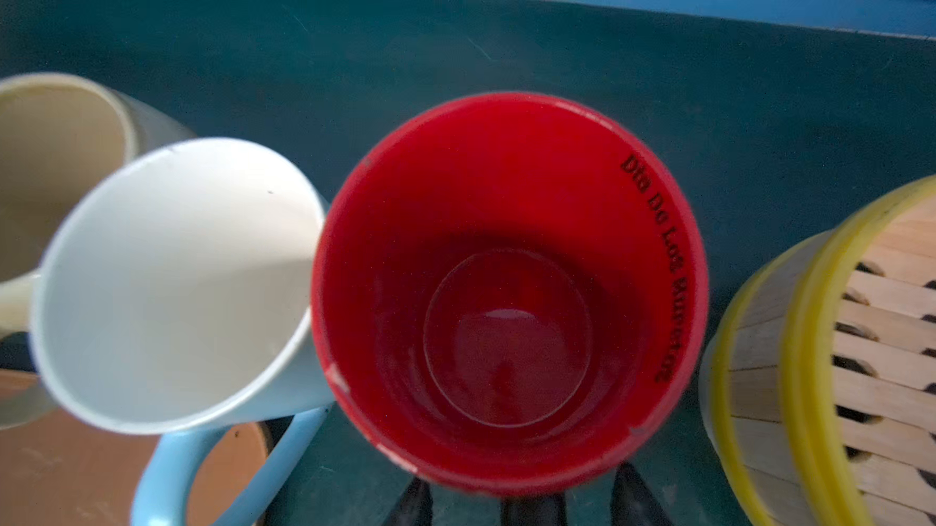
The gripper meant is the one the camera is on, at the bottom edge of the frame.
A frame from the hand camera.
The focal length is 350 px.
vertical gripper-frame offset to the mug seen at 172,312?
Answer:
Estimate: 0.029 meters up.
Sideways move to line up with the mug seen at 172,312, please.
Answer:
0.113 meters to the left, approximately.
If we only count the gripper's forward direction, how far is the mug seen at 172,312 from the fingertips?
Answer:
Still 0.042 meters.
